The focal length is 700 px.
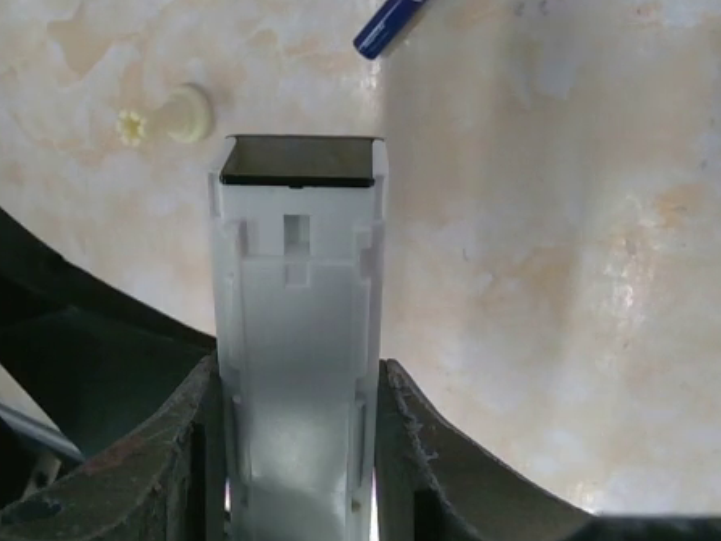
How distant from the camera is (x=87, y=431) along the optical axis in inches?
7.54

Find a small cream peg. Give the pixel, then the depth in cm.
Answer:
[181, 120], 28.8 cm

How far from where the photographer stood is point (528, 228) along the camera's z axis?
0.24 metres

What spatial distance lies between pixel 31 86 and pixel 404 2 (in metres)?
0.21

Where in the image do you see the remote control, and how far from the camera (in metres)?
[299, 301], 0.117 metres

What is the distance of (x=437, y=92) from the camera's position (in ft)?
0.80

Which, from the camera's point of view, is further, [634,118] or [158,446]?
[634,118]

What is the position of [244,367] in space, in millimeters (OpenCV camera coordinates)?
(-21, 17, 123)

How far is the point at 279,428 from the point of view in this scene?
0.13 metres

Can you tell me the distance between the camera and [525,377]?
266mm

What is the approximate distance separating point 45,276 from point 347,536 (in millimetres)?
97

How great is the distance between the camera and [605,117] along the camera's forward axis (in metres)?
0.22

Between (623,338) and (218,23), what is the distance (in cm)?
19.3

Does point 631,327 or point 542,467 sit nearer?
point 631,327

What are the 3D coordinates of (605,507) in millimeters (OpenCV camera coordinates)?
(93, 90, 269)

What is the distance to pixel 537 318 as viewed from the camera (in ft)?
0.84

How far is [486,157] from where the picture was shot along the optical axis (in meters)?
0.24

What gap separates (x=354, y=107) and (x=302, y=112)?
23 mm

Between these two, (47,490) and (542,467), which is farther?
(542,467)
